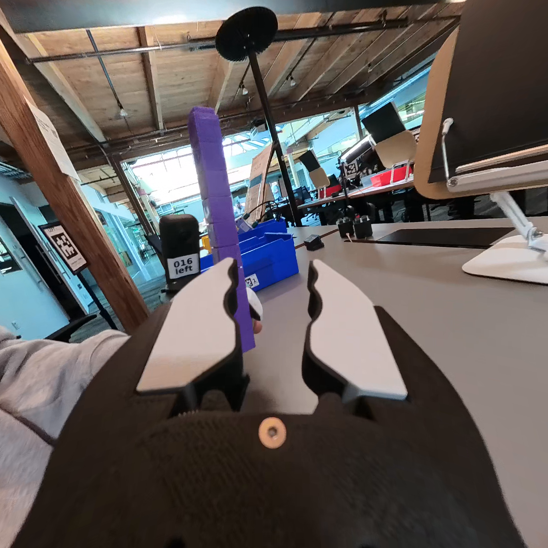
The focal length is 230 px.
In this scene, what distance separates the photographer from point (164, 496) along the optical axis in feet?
0.136

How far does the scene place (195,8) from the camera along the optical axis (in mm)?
1771

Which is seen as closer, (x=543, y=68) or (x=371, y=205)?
(x=543, y=68)

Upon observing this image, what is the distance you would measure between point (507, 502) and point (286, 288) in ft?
1.392

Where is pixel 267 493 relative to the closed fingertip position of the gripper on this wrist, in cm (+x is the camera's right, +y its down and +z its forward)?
(-0.1, 4.7, -10.3)

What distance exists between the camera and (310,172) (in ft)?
9.467

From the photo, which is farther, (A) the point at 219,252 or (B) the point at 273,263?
(B) the point at 273,263

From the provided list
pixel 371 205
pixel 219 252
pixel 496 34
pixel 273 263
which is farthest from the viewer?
pixel 371 205

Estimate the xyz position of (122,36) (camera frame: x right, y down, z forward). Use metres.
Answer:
(-1.932, -3.030, 2.939)

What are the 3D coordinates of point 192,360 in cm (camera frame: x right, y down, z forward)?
(-2.5, 2.6, 7.0)

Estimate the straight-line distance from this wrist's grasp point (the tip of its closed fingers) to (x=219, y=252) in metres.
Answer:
0.065

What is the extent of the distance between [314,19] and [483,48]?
4.834 m

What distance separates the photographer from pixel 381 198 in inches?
82.41

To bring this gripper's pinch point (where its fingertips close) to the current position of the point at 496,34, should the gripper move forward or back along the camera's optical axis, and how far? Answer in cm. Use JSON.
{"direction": "forward", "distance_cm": 13.0}

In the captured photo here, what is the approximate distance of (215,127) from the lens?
176mm

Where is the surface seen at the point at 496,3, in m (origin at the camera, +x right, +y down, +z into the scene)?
(0.270, -0.328, 0.279)

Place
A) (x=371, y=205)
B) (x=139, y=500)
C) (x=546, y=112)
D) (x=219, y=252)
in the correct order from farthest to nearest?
(x=371, y=205)
(x=546, y=112)
(x=219, y=252)
(x=139, y=500)

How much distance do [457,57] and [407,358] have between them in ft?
1.490

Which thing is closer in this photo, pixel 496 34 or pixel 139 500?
pixel 139 500

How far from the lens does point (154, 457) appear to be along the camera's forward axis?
0.046 metres

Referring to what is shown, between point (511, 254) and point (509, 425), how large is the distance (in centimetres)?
31.1

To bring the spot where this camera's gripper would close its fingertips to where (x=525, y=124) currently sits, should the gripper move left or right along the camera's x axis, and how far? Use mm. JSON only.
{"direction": "right", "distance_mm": 271}

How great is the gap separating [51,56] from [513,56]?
4048mm

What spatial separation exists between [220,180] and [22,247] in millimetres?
5789

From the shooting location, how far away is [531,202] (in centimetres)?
228.5

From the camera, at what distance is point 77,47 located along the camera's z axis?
288.4 centimetres

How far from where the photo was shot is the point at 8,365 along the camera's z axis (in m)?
0.298
